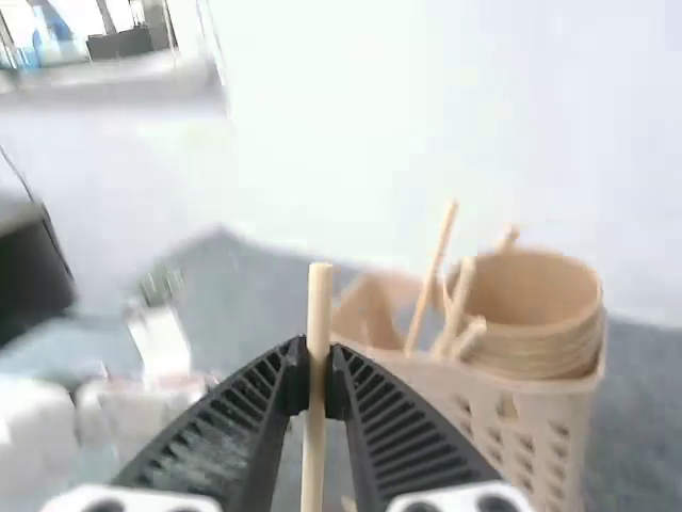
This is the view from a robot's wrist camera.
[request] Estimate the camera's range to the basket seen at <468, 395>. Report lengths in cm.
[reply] 25.5 centimetres.
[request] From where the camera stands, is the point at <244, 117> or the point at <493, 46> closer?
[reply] It looks like the point at <493, 46> is nearer.
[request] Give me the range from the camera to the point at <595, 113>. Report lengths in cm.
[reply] The point at <595, 113> sits about 42.8 centimetres away.
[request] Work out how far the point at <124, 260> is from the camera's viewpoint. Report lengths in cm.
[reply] Somewhere near 109.4 centimetres.
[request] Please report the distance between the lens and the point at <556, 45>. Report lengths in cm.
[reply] The camera is 41.7 centimetres from the point at <556, 45>.
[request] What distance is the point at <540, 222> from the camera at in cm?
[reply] 50.6 centimetres or so.
